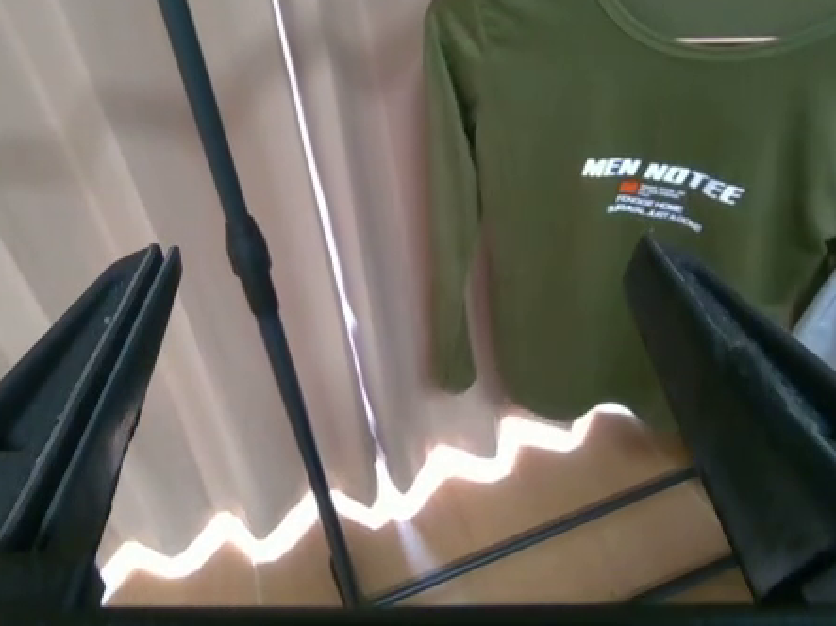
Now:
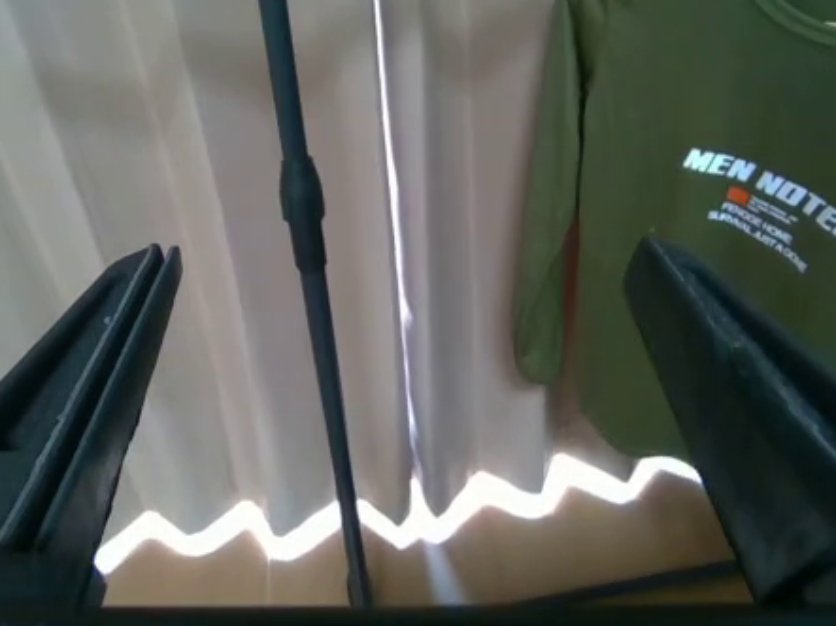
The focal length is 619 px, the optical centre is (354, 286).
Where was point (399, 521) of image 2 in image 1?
[369, 504]
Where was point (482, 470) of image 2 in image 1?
[439, 443]
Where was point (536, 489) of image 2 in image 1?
[492, 453]
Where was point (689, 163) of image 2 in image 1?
[587, 171]
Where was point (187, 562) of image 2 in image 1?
[175, 584]
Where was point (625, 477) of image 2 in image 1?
[568, 427]
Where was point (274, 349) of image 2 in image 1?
[229, 369]
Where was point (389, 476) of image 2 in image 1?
[355, 463]
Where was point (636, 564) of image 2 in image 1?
[588, 503]
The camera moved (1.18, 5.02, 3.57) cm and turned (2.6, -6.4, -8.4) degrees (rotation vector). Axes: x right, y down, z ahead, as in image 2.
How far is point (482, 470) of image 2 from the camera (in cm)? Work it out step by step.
Same point in image 1: (439, 443)
Lens distortion: small
With the camera's turn undone = (439, 443) rotated by (-2.6, 6.4, 8.4) degrees = (485, 493)
Disparity in y = 493 − 470 = 23 px
Pixels from centre = 493 − 286 = 207 px
Depth = (focal length × move down − pixels from centre × move ahead) ÷ disparity = (619 × 5.02 − 207 × 3.57) ÷ 23 = (3107.38 − 738.99) ÷ 23 = 2368.39 ÷ 23 = 103.0 cm
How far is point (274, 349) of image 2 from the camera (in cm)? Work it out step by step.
Same point in image 1: (229, 369)
Lens distortion: small
With the camera's turn undone = (229, 369) rotated by (-2.6, 6.4, 8.4) degrees = (286, 382)
Disparity in y = 382 − 349 = 33 px
Pixels from centre = 382 − 286 = 96 px
Depth = (focal length × move down − pixels from centre × move ahead) ÷ disparity = (619 × 5.02 − 96 × 3.57) ÷ 33 = (3107.38 − 342.72) ÷ 33 = 2764.66 ÷ 33 = 83.8 cm
